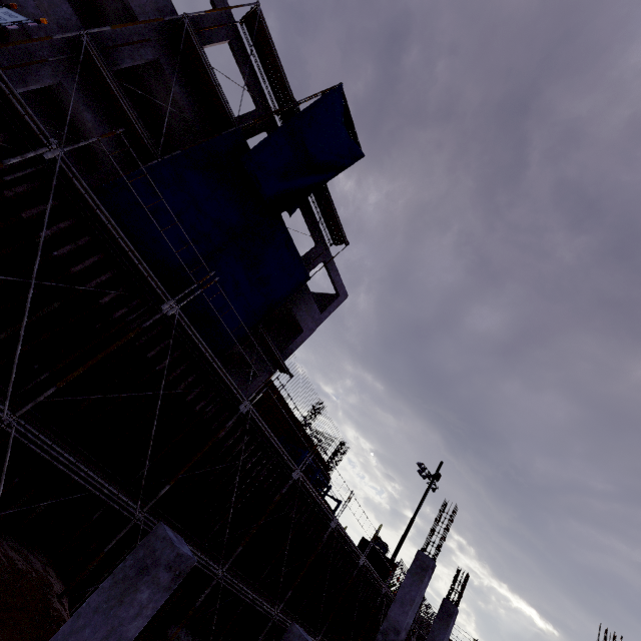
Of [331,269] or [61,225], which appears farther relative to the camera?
[331,269]

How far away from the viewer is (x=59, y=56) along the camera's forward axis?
36.5ft

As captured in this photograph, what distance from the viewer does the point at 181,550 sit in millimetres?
4820

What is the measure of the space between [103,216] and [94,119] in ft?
26.5

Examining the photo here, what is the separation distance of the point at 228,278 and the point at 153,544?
11.3 m

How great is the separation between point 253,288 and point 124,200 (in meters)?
6.27

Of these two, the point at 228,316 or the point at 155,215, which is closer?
the point at 155,215

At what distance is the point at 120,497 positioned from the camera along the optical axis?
26.6 feet

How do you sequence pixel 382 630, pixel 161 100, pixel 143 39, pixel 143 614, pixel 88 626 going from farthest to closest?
pixel 161 100 > pixel 143 39 > pixel 382 630 > pixel 143 614 > pixel 88 626

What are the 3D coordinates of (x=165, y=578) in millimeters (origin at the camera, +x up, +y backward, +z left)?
(-3778, -4695, 2267)

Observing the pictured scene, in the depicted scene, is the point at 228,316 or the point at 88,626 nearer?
the point at 88,626

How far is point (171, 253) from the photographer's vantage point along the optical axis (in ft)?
42.3

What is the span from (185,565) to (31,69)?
51.1 ft

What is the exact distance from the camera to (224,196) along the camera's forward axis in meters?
14.1

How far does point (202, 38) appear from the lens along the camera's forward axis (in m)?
14.5

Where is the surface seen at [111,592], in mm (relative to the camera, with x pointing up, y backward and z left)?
(-3815, -4496, 2929)

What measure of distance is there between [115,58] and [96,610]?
16856 mm

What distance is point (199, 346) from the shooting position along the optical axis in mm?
9094

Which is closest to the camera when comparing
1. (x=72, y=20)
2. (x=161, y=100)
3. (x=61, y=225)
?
(x=61, y=225)

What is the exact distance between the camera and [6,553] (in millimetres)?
7156

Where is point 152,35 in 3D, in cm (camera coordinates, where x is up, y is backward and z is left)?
(1166, -1311, 686)

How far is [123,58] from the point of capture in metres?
12.5

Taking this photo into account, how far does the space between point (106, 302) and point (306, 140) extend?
1279 centimetres
